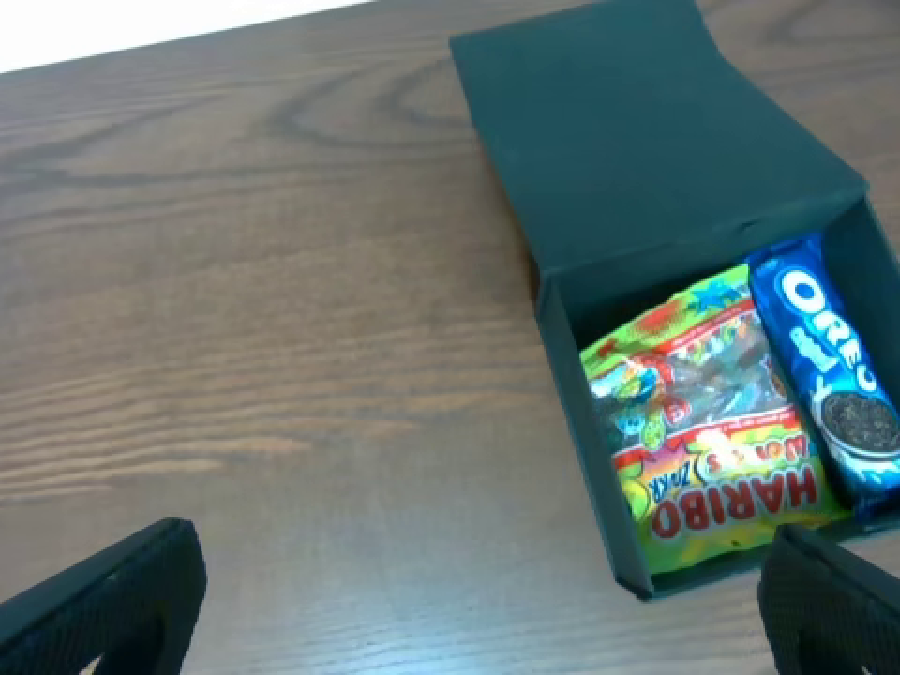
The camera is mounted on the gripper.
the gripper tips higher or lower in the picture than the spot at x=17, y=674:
higher
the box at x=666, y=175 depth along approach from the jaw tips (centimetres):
32.2
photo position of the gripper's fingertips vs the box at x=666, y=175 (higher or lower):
lower
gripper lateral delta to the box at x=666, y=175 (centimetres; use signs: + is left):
-12.1
